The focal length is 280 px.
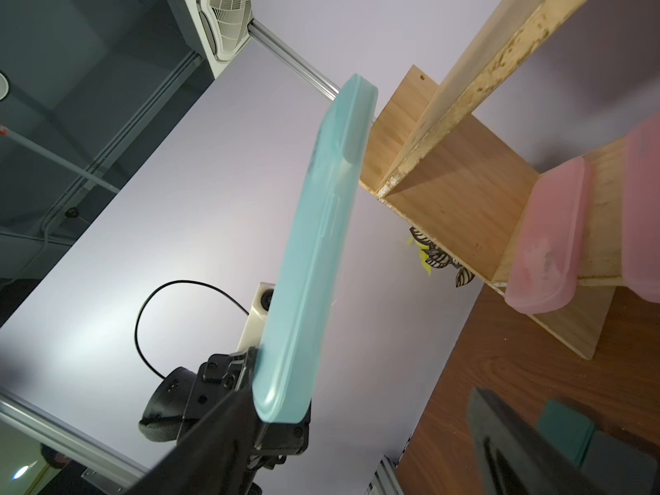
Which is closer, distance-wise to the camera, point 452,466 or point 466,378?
point 452,466

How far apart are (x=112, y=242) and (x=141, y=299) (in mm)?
145

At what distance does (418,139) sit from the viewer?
0.865ft

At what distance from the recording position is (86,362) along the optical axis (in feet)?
2.225

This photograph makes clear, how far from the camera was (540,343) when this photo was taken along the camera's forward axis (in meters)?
0.511

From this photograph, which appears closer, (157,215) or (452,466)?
(452,466)

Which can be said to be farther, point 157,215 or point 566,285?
point 157,215

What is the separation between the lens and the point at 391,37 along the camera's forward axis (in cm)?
59.2

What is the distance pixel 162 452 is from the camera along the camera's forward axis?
0.677 metres

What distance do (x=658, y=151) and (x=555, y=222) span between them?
4.02 inches

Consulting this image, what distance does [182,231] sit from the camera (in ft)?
2.398

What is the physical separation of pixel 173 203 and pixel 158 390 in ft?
1.786

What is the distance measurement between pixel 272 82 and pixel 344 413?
2.907 ft

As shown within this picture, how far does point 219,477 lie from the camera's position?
89 millimetres

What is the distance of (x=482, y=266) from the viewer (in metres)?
0.398

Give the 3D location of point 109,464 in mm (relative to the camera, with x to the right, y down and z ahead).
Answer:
(-482, 446, 642)

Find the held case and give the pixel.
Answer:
(318,239)

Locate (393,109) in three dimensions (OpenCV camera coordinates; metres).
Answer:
(0.093, -0.186, 0.396)
